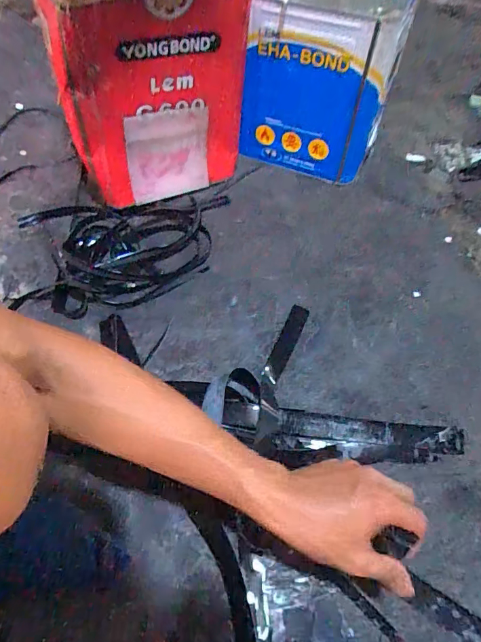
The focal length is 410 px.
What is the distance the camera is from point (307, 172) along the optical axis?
2.390 ft

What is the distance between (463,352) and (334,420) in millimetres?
205

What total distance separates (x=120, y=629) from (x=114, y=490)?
129mm

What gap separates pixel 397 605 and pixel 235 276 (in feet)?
1.425

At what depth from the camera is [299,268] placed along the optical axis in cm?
63.4

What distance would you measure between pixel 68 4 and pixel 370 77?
396 mm

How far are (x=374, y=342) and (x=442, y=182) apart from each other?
0.366 metres

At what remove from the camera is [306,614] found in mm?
418

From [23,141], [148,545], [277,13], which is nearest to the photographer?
[148,545]

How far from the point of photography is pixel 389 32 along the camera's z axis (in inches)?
20.01

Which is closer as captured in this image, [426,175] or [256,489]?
[256,489]

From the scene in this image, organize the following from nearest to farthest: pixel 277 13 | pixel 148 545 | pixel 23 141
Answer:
pixel 148 545, pixel 277 13, pixel 23 141

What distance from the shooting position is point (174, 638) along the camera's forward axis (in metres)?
0.415

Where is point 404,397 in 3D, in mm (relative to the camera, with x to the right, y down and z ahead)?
(207, 95, 518)

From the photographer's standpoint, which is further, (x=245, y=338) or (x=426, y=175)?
(x=426, y=175)

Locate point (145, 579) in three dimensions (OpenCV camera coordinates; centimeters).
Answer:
(-10.1, 27.4, 44.3)

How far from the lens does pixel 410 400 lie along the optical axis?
516 millimetres

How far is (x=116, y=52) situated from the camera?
0.482 meters

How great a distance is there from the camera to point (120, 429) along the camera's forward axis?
33.1 centimetres

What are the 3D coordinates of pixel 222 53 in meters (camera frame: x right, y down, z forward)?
(-0.025, -0.372, 0.546)

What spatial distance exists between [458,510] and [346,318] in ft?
0.875

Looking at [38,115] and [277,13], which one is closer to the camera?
[277,13]

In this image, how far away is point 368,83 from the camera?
574 mm
